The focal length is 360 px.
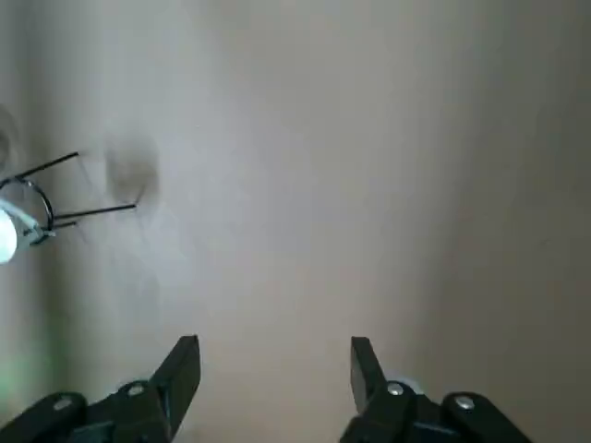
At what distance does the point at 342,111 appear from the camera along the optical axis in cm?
44.5

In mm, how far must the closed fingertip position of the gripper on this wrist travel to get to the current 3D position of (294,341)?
406

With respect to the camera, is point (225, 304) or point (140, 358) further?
point (140, 358)

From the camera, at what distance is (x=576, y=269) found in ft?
1.454

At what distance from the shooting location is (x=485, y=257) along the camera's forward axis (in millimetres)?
459

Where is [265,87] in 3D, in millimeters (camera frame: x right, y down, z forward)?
(-40, -173, 454)

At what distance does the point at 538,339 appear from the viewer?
47.4 cm

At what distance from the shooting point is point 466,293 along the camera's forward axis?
0.475 m

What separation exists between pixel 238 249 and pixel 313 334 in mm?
168

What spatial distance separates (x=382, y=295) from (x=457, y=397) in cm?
40.8

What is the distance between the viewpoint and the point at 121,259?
22.01 inches

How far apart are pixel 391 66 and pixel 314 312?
34.3cm

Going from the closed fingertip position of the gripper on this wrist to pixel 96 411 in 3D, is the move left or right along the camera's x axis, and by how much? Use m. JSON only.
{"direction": "left", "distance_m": 0.049}

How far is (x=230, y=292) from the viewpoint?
0.539 m

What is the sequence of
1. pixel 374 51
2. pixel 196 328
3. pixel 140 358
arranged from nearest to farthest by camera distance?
pixel 374 51, pixel 196 328, pixel 140 358

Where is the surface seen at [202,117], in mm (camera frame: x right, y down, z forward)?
(-126, -141, 478)

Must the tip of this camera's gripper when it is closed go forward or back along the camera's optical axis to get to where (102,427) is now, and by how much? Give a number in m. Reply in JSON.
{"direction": "back", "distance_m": 0.064}

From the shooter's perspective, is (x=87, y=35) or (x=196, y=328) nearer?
(x=87, y=35)

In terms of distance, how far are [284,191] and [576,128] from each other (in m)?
0.351

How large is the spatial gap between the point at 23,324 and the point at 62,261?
0.163 meters

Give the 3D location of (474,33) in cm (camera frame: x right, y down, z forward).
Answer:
(20.0, -21.3, 39.9)

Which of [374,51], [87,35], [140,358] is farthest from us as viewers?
[140,358]

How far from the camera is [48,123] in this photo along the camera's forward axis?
520 millimetres

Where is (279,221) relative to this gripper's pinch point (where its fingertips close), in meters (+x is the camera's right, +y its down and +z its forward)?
(-0.015, -0.056, 0.341)

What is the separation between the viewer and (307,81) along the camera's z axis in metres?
0.443

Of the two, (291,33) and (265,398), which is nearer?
(291,33)

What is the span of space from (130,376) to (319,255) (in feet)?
1.339
